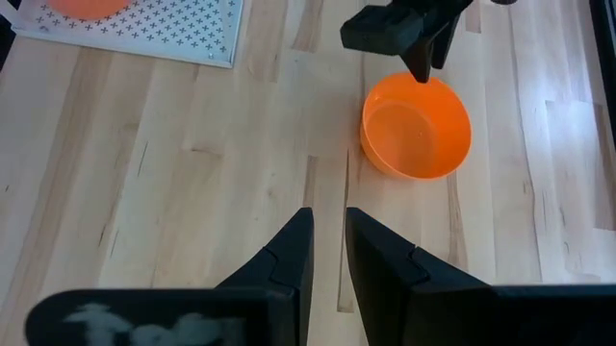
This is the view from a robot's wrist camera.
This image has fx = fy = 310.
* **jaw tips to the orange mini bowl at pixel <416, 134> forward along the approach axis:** 0.26m
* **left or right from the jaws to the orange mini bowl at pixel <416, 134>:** right
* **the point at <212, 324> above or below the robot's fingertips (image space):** below
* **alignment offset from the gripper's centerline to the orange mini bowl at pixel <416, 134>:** 0.12m to the right, 0.03m down
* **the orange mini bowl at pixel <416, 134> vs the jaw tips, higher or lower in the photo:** higher
